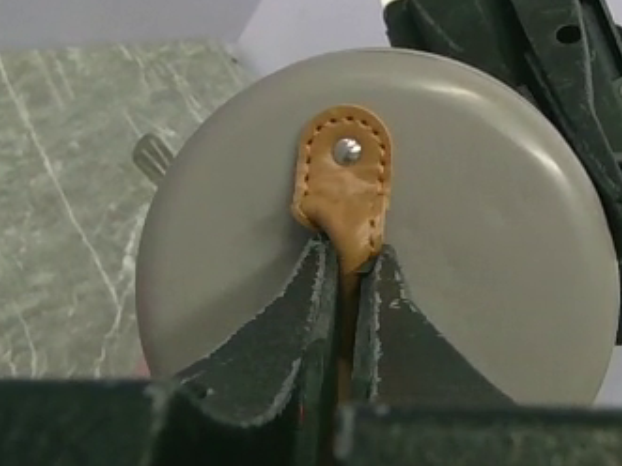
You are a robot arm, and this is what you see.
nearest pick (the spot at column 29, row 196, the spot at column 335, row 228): spot at column 335, row 228
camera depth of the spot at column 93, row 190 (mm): 689
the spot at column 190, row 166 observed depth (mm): 156
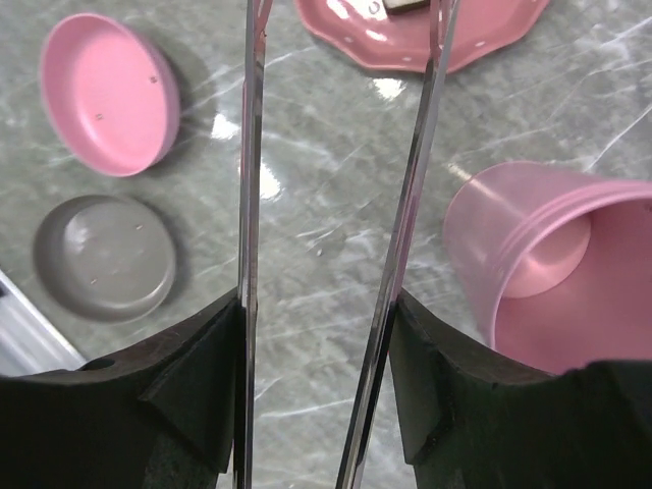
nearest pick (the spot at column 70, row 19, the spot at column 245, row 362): spot at column 245, row 362
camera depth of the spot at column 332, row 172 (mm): 312
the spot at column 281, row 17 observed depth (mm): 288
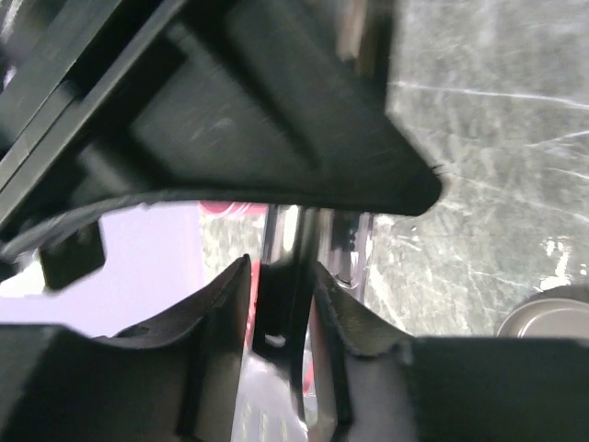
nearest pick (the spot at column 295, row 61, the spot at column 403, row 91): spot at column 295, row 61
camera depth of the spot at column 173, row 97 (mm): 93
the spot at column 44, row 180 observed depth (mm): 91
